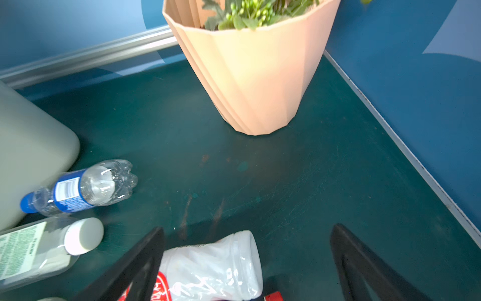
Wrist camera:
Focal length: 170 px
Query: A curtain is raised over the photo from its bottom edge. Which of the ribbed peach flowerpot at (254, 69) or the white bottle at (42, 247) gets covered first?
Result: the white bottle
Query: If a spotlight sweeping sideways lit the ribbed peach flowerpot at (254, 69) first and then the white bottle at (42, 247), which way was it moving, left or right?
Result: left
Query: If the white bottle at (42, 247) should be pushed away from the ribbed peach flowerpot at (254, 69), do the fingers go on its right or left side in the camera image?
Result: right
